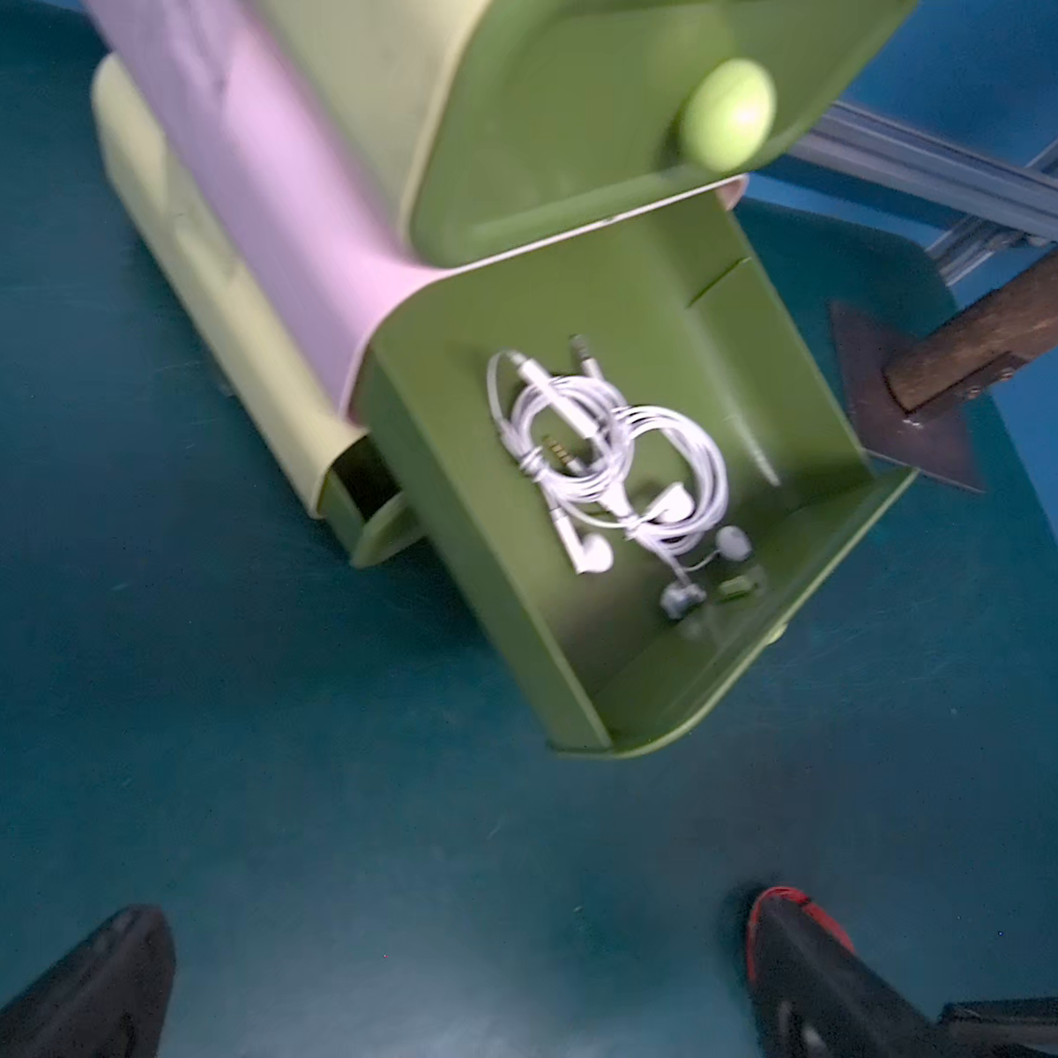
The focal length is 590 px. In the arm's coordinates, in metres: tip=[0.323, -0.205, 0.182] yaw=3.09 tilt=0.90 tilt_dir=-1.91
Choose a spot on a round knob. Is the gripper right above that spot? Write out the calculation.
Round knob: at (733, 100)
Where the gripper would land: (323, 839)
Gap right in the picture ≈ 0.062 m
Gap up in the picture ≈ 0.169 m
Picture right, in the arm's axes = (cos(yaw), sin(yaw)) = (cos(3.09), sin(3.09)) = (-0.999, 0.052)
Picture up, in the arm's axes = (-sin(yaw), cos(yaw)) = (-0.052, -0.999)
Move = gap right * picture right + gap up * picture up = 0.062 * (-0.999, 0.052) + 0.169 * (-0.052, -0.999) = (-0.071, -0.166) m
Target = tip + move = (0.323, -0.205) + (-0.071, -0.166) = (0.252, -0.371) m
Length of the move = sqrt((-0.071)^2 + (-0.166)^2) = 0.181 m
Lined up (within 0.02 m)? 0.181 >= 0.02, so no
